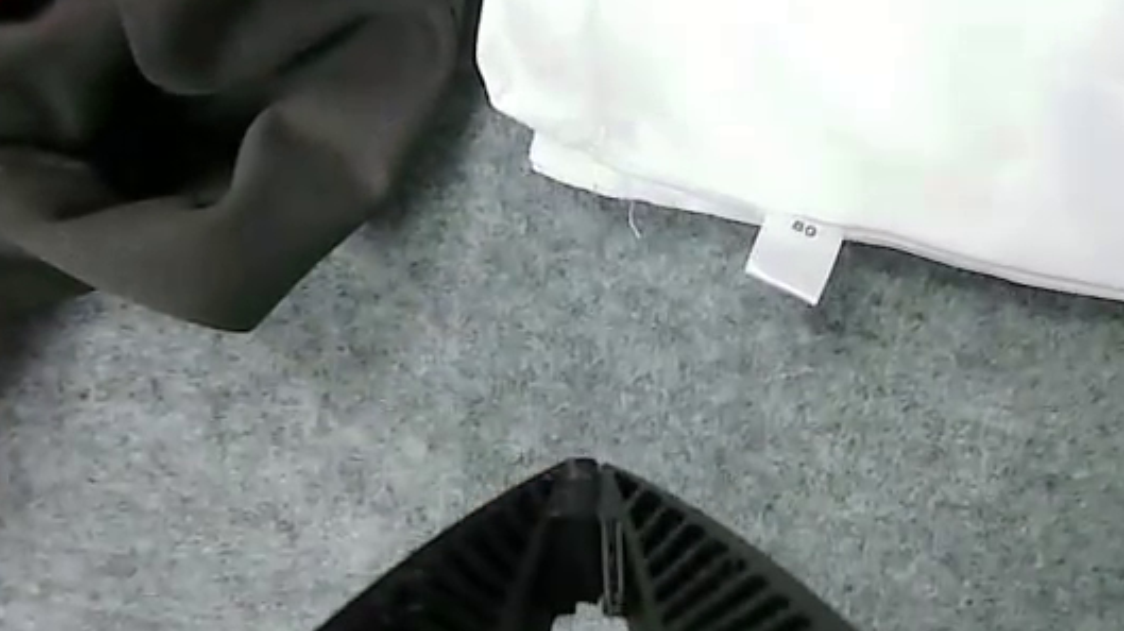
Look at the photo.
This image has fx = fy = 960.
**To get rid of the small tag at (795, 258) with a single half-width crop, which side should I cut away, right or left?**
right

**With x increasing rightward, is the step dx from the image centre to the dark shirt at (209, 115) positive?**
no

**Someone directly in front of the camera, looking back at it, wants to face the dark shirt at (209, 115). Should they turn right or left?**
right

